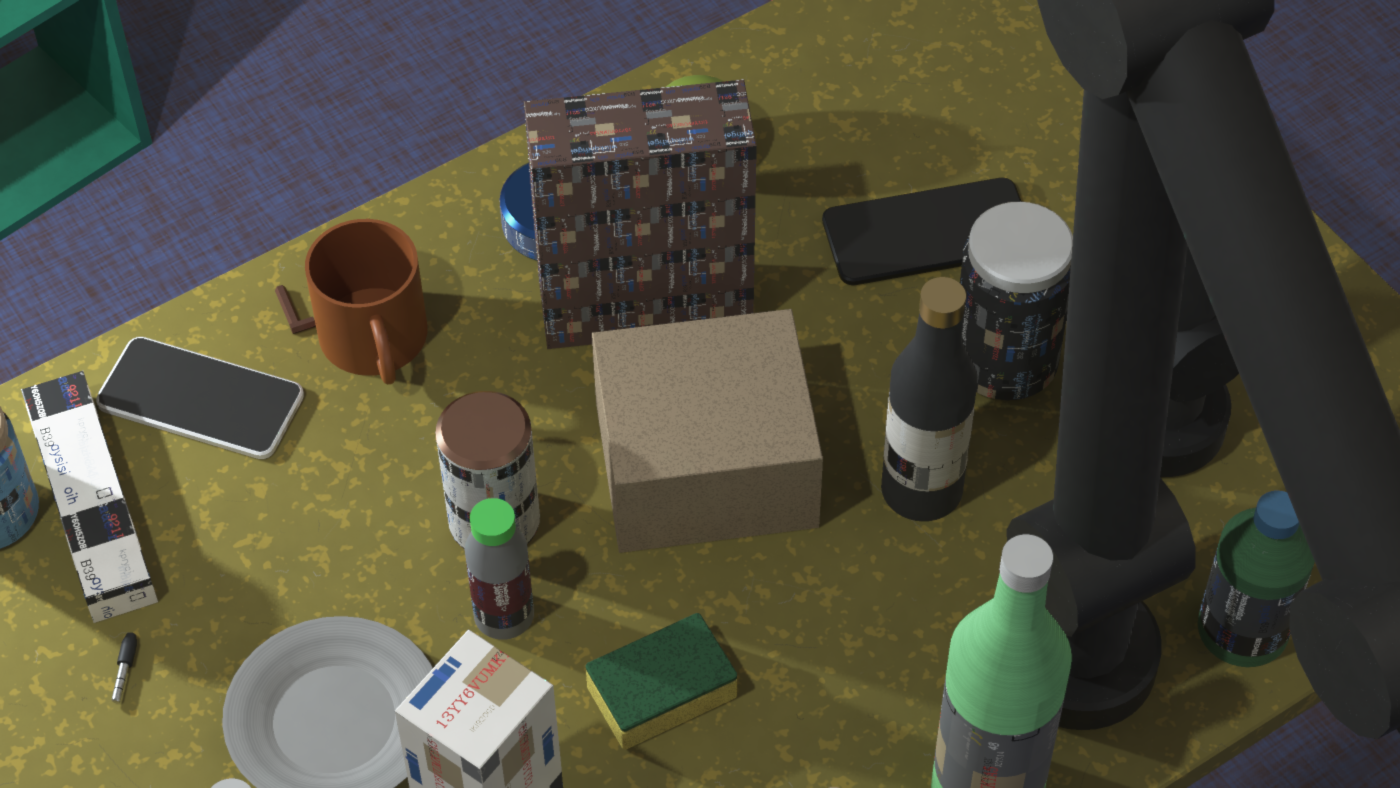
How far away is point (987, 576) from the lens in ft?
6.463

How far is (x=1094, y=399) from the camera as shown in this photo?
1649 millimetres

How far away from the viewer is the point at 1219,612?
1.892 m

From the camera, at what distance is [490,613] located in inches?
75.36

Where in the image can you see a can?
[487, 460]

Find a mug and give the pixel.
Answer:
[365,278]

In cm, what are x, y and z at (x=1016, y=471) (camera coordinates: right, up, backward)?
(23.2, -5.7, -202.2)

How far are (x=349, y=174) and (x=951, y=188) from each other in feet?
3.465

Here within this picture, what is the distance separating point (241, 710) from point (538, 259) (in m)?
0.402

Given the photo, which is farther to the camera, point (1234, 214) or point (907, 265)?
point (907, 265)

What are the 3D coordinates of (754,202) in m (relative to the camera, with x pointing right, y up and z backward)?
(0.039, 0.137, -1.977)

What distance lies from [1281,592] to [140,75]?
1716 mm

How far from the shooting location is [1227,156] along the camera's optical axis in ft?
4.620

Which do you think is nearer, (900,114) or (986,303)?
(986,303)

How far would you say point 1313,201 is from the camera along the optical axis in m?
3.014

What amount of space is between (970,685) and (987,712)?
22 millimetres

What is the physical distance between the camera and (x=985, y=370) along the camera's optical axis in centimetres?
203.0

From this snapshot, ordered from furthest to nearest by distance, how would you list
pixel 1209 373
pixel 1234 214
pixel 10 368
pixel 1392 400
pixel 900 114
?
pixel 10 368, pixel 900 114, pixel 1392 400, pixel 1209 373, pixel 1234 214

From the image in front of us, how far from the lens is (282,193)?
9.933ft
